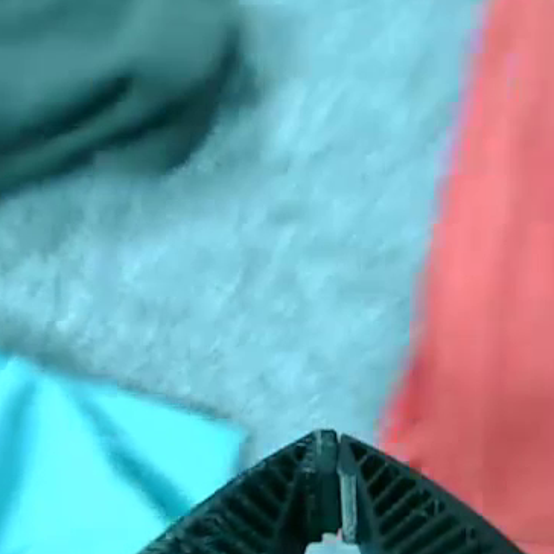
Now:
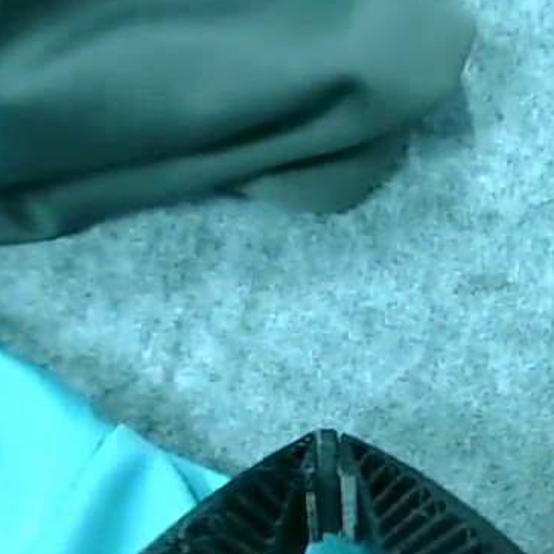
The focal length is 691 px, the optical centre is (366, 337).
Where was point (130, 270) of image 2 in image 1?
[13, 242]
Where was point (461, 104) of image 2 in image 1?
[251, 70]
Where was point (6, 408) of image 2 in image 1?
out of view
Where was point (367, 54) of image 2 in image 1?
[132, 53]
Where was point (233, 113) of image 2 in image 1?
[47, 110]
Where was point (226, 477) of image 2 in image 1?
[105, 387]
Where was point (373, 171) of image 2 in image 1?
[183, 138]
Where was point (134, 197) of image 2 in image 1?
out of view
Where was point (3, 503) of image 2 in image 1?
out of view
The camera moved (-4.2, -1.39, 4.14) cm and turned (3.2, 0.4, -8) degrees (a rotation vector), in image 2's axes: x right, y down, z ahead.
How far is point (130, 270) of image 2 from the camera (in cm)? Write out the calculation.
Same point in image 1: (13, 242)
Lens distortion: small
Corrected for the turn = (13, 242) rotated by (-3.2, -0.4, 8) degrees = (24, 232)
Parallax in x = 24 - 130 = -106 px
Pixels from centre = 24 - 366 = -342 px
Depth = (focal length · move right - pixels from centre · move ahead) / parallax = (691 · (-4.2) - (-342) · 4.14) / (-106) = (-2902.2 - (-1415.88)) / (-106) = -1486.32 / (-106) = 14.0 cm
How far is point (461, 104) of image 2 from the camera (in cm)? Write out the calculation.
Same point in image 1: (251, 70)
Lens distortion: small
Corrected for the turn = (251, 70) rotated by (-3.2, -0.4, 8) degrees = (283, 100)
Parallax in x = 283 - 461 = -178 px
Pixels from centre = 283 - 366 = -83 px
Depth = (focal length · move right - pixels from centre · move ahead) / parallax = (691 · (-4.2) - (-83) · 4.14) / (-178) = (-2902.2 - (-343.62)) / (-178) = -2558.58 / (-178) = 14.4 cm
